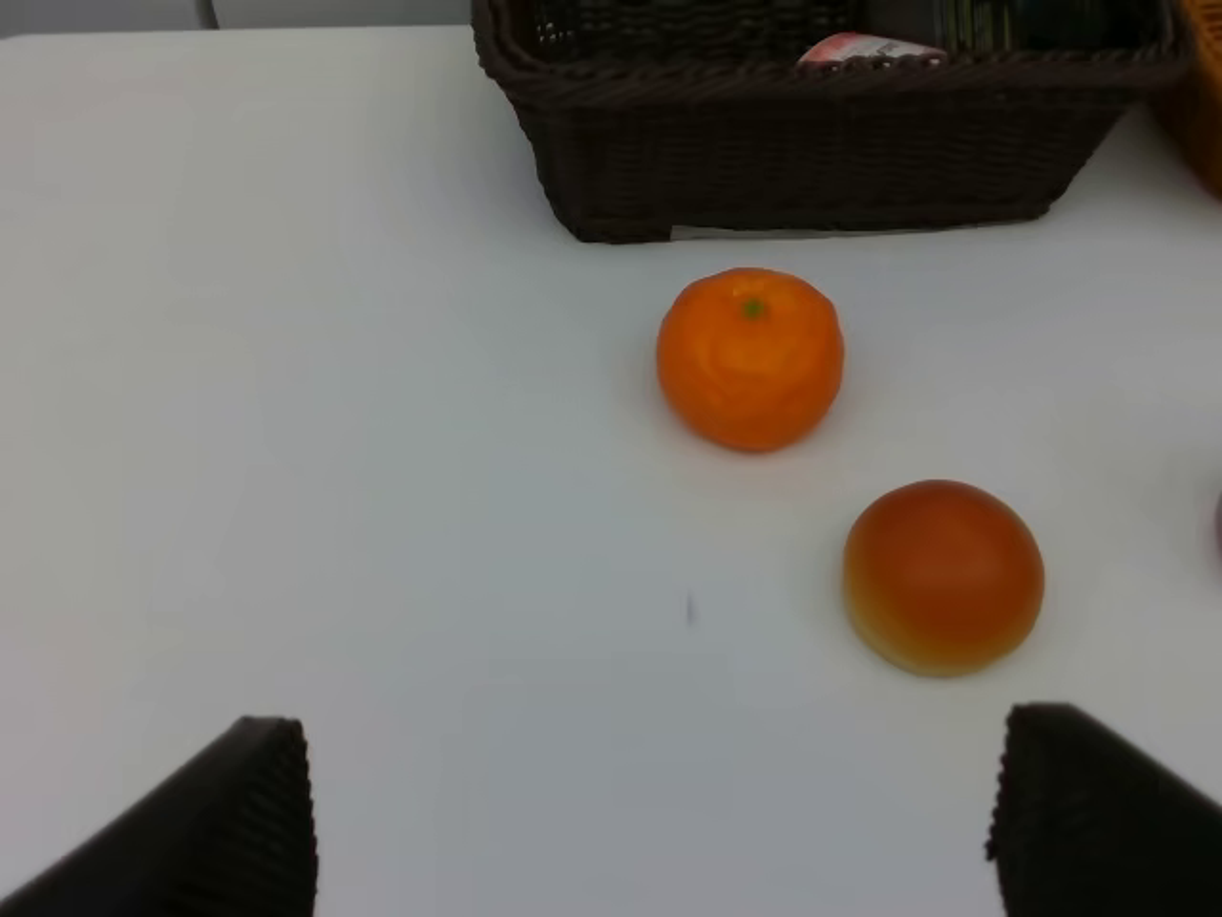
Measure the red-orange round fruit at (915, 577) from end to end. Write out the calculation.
Real size: about 6.1 cm
Opposite edges: (842, 577), (1043, 577)
Size in pixels = 1043 - 842 = 201 px
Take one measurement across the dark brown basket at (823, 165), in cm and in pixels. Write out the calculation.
Real size: about 23.2 cm
Opposite edges: (520, 122), (1116, 122)
Size in pixels = 1116 - 520 = 596 px
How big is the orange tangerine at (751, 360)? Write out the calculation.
Real size: about 6.8 cm
Opposite edges: (657, 360), (842, 360)
Size in pixels = 842 - 657 = 185 px
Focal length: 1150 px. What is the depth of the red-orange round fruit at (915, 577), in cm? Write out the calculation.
Depth = focal length * real size / size in pixels = 1150 * 6.1 / 201 = 34.9 cm
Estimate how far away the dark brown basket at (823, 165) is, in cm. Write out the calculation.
Depth = focal length * real size / size in pixels = 1150 * 23.2 / 596 = 44.8 cm
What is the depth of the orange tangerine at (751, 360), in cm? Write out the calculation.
Depth = focal length * real size / size in pixels = 1150 * 6.8 / 185 = 42.3 cm
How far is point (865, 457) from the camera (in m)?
0.436
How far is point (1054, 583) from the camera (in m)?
0.403
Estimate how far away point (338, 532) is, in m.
0.411
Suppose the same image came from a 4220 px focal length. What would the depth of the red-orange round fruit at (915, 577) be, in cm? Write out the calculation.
Depth = focal length * real size / size in pixels = 4220 * 6.1 / 201 = 128.1 cm
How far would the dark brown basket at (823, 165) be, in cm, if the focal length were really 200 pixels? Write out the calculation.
Depth = focal length * real size / size in pixels = 200 * 23.2 / 596 = 7.8 cm
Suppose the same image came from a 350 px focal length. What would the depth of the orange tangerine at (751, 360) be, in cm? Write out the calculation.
Depth = focal length * real size / size in pixels = 350 * 6.8 / 185 = 12.9 cm
